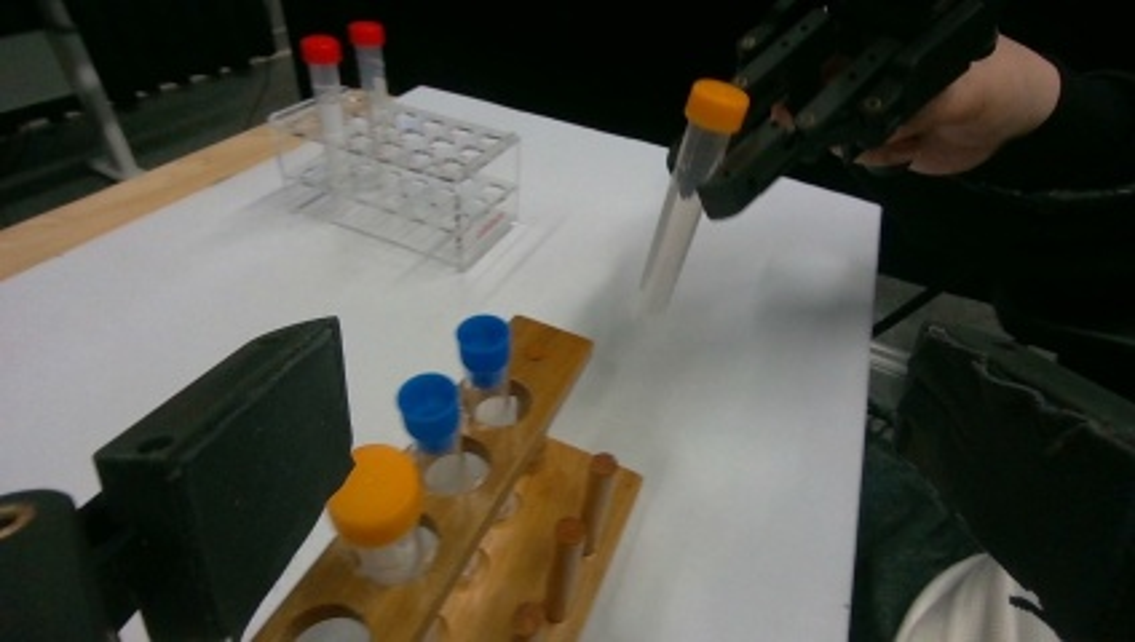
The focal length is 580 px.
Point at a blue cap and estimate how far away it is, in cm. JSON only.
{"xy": [426, 394], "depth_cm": 15.6}
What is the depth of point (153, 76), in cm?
204.4
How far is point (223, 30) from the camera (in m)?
2.215
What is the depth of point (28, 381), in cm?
29.9
